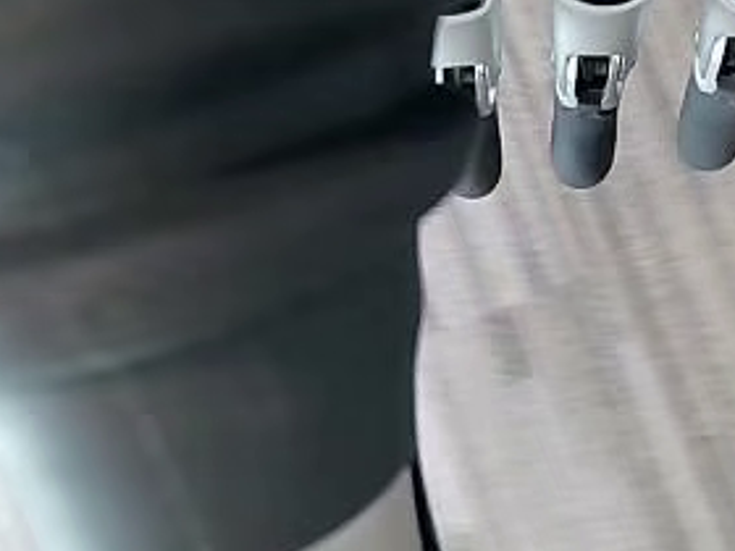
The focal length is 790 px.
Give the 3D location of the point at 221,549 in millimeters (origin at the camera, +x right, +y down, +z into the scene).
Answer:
(-11, 21, 65)

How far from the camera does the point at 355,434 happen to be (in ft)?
0.219

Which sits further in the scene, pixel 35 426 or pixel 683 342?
pixel 683 342

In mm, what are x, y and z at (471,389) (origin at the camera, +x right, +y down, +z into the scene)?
(90, 99, 683)

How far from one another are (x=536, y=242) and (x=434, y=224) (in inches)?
3.81

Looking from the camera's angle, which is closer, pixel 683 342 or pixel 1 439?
pixel 1 439

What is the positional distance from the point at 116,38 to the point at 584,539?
65.3 centimetres

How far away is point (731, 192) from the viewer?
21.77 inches

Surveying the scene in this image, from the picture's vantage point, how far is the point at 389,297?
0.221ft

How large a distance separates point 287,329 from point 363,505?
1.8 centimetres

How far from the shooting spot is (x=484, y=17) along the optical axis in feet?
0.431

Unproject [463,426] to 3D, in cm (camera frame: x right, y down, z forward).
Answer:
(8.4, 13.1, 68.8)

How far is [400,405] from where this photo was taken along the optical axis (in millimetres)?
72

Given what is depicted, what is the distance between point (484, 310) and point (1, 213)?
633 millimetres

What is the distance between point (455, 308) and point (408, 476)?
618 millimetres

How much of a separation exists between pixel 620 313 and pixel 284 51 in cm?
59.0

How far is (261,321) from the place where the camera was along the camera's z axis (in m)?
0.060

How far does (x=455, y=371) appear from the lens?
2.266ft

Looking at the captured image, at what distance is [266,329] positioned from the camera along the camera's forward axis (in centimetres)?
6.1

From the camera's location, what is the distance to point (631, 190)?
596 mm
